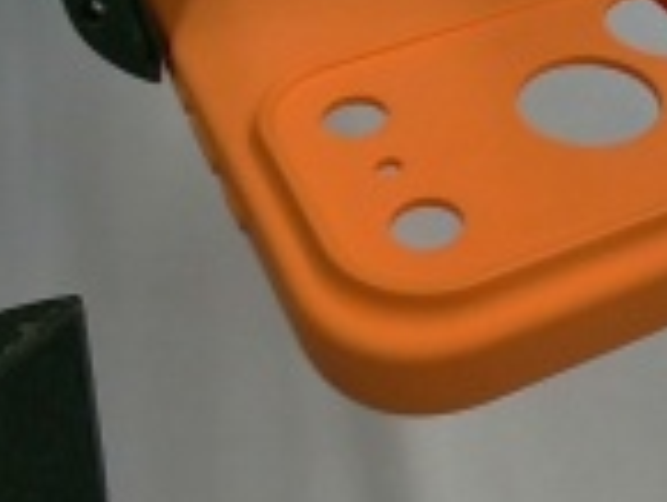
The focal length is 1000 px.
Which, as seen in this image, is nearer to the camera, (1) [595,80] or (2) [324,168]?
(2) [324,168]

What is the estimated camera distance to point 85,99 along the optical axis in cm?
26.5

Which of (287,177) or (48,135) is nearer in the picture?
(287,177)

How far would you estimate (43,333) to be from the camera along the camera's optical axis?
0.085m

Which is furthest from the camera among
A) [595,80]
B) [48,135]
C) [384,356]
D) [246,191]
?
[595,80]

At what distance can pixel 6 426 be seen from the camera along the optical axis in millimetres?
80

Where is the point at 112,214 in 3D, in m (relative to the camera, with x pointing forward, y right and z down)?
(0.247, -0.051, -0.009)

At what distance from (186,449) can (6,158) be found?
0.282 ft

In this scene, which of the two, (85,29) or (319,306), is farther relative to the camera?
(85,29)

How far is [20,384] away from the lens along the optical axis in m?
0.082

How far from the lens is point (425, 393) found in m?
0.099

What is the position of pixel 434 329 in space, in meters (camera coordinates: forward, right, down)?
(0.097, 0.010, 0.008)

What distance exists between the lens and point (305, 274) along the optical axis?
107 millimetres

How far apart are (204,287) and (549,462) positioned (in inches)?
3.53

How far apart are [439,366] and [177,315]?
14.5cm

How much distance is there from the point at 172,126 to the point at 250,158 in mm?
147

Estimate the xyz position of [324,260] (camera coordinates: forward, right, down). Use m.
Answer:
(0.105, -0.001, 0.001)

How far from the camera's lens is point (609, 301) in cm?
9.8

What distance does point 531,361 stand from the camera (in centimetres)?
9.9

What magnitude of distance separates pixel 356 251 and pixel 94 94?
0.178 meters

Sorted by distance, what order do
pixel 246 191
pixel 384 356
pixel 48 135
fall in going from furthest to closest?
pixel 48 135
pixel 246 191
pixel 384 356

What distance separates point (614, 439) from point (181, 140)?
13.1cm

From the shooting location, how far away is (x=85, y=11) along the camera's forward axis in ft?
0.446
